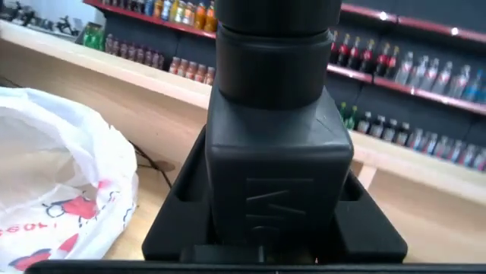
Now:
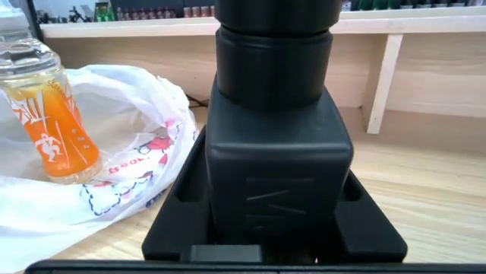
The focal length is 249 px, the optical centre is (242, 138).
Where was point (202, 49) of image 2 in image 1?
[175, 108]
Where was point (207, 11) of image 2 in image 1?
[193, 69]
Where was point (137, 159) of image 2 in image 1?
[37, 224]
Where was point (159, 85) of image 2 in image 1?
[109, 136]
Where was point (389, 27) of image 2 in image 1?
[368, 157]
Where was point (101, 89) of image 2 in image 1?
[32, 119]
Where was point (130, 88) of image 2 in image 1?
[71, 129]
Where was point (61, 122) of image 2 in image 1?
out of view
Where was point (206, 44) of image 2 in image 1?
[181, 105]
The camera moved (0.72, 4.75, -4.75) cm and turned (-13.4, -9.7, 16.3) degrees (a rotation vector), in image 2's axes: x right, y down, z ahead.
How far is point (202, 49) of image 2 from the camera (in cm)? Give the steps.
Match in image 1: (175, 108)
Lens distortion: small
Corrected for the turn = (175, 108) rotated by (13.4, 9.7, -16.3) degrees = (202, 64)
Disparity in y = 64 - 49 = 15 px
Pixels from centre = 64 - 138 = -74 px
Depth = (focal length · move down - pixels from centre · move ahead) / disparity = (249 · 4.75 - (-74) · (-4.75)) / 15 = (1182.75 - 351.5) / 15 = 831.25 / 15 = 55.4 cm
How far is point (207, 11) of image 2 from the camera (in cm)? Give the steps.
Match in image 1: (193, 69)
Lens distortion: small
Corrected for the turn = (193, 69) rotated by (13.4, 9.7, -16.3) degrees = (206, 17)
Disparity in y = 17 - 11 = 6 px, too small to triangulate
Estimated depth ≈ 176.5 cm
